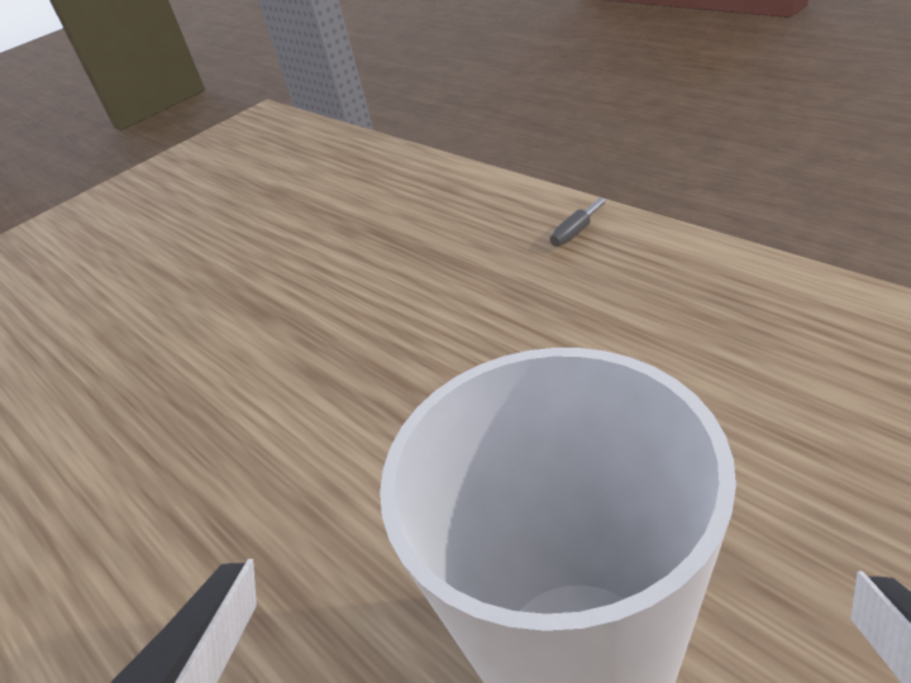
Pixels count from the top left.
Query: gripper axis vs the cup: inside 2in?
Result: yes
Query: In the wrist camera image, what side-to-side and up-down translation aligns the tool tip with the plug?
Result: 1.4in right and 1.1in up
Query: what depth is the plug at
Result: 14.3in
